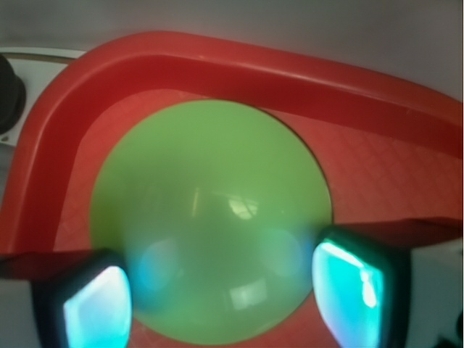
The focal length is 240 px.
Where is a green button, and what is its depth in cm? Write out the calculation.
Pixel: (209, 217)
Edge pixels: (151, 116), (277, 323)
Span in the image = √((277 - 151)² + (323 - 116)²) = 242 px
True span ≈ 6.7 cm
Depth = focal length · true span / span in the image = 240 · 6.7 / 242 = 6.6 cm
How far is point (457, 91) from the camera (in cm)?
8.6
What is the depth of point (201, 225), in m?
0.065
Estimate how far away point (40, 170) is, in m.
0.089
